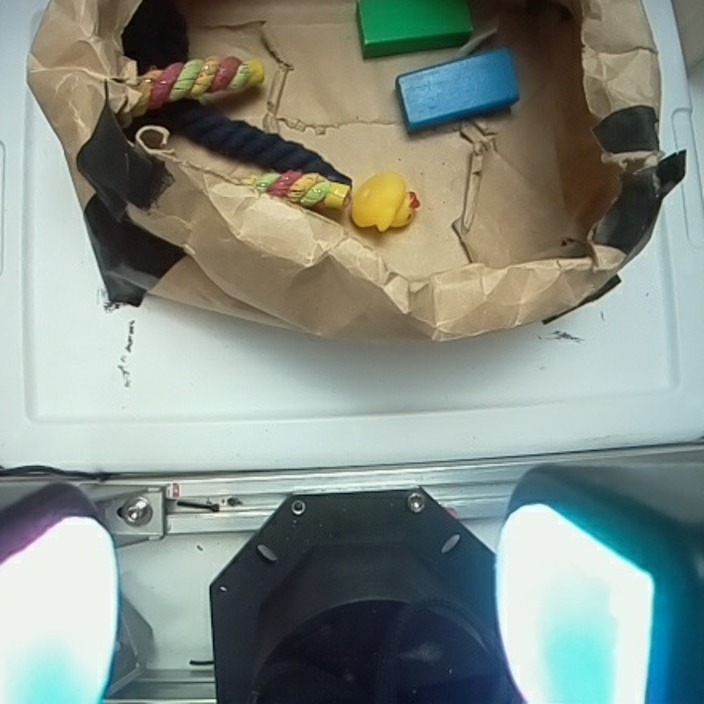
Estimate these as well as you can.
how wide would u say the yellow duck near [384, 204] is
1.3 in.
